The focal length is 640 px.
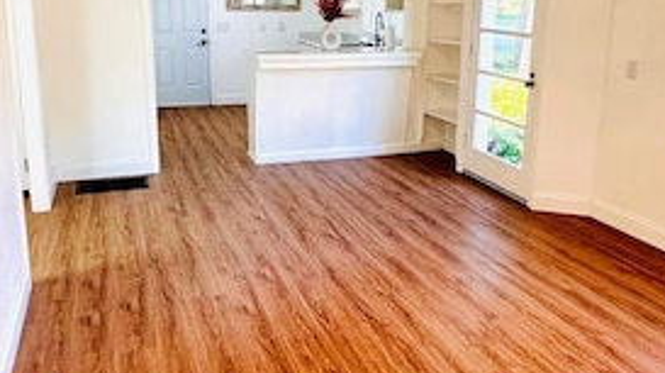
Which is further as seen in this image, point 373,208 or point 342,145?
point 342,145

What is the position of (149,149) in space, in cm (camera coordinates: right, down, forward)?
(-150, -32, 527)

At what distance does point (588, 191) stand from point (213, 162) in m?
3.16

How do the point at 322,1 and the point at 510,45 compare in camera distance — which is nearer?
the point at 510,45

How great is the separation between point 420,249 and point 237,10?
204 inches

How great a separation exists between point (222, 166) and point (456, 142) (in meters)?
2.06

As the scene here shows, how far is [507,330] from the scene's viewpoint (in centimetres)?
301

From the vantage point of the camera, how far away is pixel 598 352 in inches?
112

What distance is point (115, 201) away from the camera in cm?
473

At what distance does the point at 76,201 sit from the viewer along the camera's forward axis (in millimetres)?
4743

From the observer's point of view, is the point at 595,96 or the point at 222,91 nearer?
the point at 595,96

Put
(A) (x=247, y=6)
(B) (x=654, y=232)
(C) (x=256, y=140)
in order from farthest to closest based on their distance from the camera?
1. (A) (x=247, y=6)
2. (C) (x=256, y=140)
3. (B) (x=654, y=232)

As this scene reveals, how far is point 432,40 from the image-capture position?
5.92 m

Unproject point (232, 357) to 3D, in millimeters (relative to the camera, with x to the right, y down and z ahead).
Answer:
(-422, 709, 2802)

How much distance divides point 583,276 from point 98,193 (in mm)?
3453

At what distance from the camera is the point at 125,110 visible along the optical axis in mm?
5118

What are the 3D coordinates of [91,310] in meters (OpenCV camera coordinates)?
(-1.16, 0.58, 3.18)

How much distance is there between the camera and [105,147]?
5157 millimetres

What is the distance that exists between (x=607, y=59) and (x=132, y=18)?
137 inches

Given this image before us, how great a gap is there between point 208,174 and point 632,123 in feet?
10.8

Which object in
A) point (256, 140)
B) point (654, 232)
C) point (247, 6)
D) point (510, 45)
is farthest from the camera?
point (247, 6)

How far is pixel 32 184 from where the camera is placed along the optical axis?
4.48m

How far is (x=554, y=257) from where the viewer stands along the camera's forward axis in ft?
12.5
